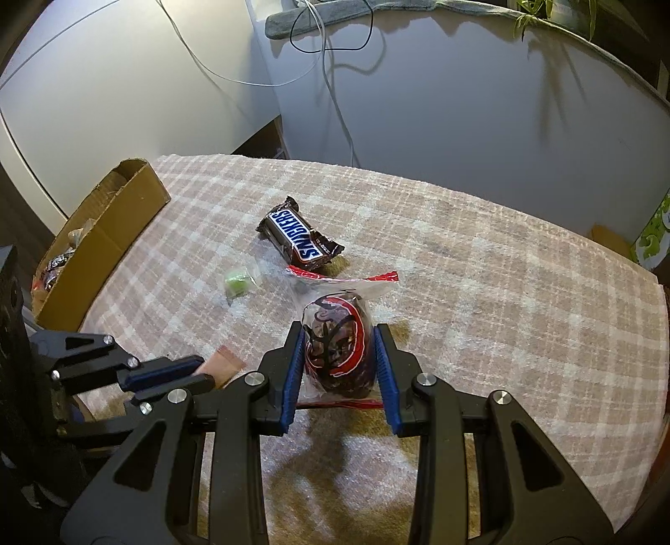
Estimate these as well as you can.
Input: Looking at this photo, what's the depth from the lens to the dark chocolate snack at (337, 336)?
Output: 3.7 in.
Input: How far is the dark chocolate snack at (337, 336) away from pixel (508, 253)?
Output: 5.8 in.
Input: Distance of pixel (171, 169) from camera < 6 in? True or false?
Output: False.
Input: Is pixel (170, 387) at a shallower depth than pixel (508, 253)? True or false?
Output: True.
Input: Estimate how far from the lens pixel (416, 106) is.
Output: 19.2 in.
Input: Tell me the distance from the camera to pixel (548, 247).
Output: 6.1 in.
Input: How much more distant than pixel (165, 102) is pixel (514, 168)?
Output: 4.2 in.
